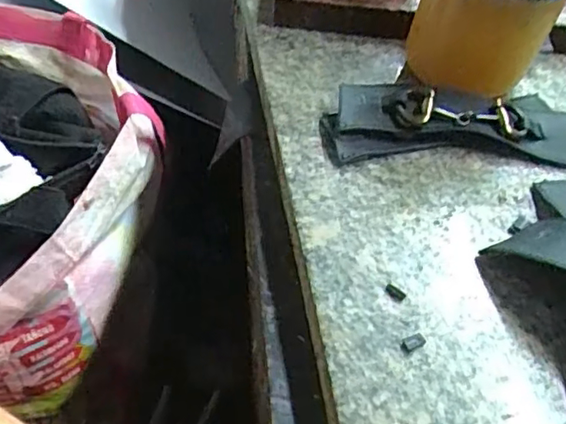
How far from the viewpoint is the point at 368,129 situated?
32.8 centimetres

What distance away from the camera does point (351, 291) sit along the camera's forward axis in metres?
0.261

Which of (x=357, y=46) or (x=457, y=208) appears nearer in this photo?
(x=457, y=208)

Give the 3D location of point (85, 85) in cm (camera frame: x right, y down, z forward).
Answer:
(-16.7, -10.7, 50.5)

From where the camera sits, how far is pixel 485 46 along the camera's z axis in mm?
343

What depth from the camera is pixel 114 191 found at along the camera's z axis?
0.400 meters

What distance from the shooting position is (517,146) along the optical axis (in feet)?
1.100

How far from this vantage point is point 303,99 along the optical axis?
1.162ft

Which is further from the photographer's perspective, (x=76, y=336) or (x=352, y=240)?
(x=76, y=336)

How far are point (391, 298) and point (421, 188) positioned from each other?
2.98 inches

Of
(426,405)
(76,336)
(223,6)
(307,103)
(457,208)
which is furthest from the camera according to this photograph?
(223,6)

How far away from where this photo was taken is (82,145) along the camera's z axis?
0.405 metres

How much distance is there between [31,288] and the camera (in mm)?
354

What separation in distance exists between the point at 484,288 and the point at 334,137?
0.111 meters

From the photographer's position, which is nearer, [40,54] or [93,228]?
[93,228]

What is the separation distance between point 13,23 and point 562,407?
19.26 inches

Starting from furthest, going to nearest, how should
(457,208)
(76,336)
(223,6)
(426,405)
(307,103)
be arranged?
(223,6), (76,336), (307,103), (457,208), (426,405)

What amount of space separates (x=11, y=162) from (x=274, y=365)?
0.751 ft

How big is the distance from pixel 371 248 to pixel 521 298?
6.8cm

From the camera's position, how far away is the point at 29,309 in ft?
1.185

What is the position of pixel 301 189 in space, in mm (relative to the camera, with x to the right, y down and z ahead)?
(9, -11, 302)

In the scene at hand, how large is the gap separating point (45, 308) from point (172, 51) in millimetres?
597

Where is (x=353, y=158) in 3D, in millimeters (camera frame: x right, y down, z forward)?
(37, -28, 319)
